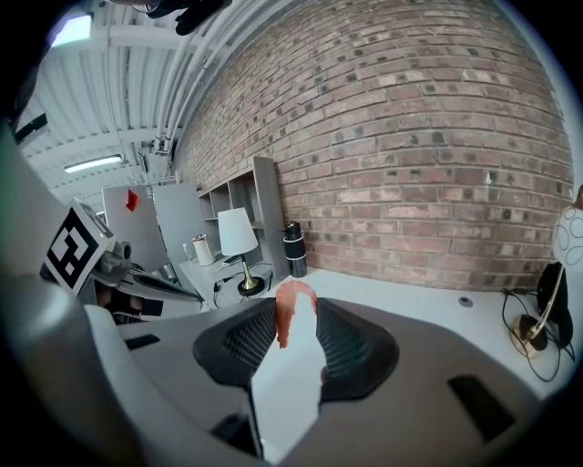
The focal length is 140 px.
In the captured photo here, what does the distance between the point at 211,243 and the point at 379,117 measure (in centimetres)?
147.0

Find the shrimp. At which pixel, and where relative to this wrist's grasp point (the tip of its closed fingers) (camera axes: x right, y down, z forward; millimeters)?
[283, 305], offset (-3, 10, 5)

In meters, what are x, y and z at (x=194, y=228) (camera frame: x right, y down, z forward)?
(-1.128, -0.049, 1.350)

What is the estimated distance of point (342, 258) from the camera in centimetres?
58.4

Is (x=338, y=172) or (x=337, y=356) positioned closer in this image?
(x=337, y=356)

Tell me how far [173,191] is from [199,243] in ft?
2.66

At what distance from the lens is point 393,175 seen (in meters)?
0.38

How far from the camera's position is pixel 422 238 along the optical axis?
1.206 feet

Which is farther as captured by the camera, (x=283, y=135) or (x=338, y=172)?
(x=283, y=135)

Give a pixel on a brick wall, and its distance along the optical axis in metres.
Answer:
(410, 138), 0.305 metres

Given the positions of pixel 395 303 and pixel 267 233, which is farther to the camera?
pixel 267 233

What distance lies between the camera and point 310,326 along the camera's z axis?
360 millimetres

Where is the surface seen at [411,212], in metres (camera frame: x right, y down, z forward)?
(0.384, -0.066, 0.374)

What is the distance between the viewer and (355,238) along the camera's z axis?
0.52 m

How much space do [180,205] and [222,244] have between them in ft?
4.00

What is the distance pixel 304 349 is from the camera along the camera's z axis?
0.29 m

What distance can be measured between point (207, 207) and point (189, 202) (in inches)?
16.17

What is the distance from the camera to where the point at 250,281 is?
60.6 cm

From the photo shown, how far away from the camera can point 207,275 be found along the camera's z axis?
2.567ft
